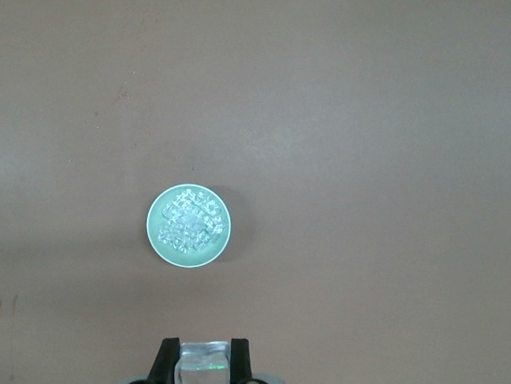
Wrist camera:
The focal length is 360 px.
**Estimate the bowl's real width, not how big it looks in the image.
(A) 0.136 m (B) 0.069 m**
(A)

**Camera-to-bowl range?
(A) 0.940 m (B) 0.378 m (C) 0.596 m (D) 1.483 m**
(C)

